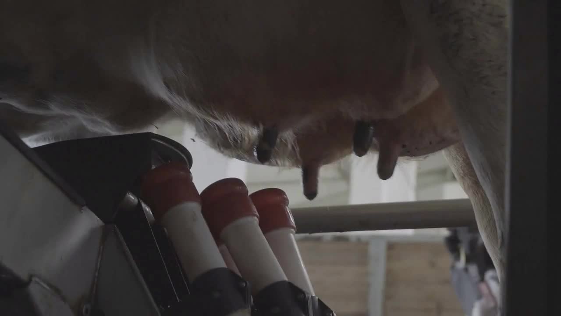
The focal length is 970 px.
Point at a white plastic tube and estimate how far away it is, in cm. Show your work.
Position in the image: (241, 231)
Edges: (215, 182), (268, 284)
Size in the image = √((268 - 215)² + (284 - 182)²) = 115 px
True size ≈ 14.0 cm
Distance from the camera = focal length × true size / size in the image = 970 × 14.0 / 115 = 118.1 cm
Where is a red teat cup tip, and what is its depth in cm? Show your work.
Position in the image: (168, 188)
Edges: (143, 199), (192, 176)
Size in the image = √((192 - 143)² + (199 - 176)²) = 54 px
True size ≈ 6.6 cm
Distance from the camera = focal length × true size / size in the image = 970 × 6.6 / 54 = 118.6 cm
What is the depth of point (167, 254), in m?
1.19
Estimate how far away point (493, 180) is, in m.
1.08
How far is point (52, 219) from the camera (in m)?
1.07
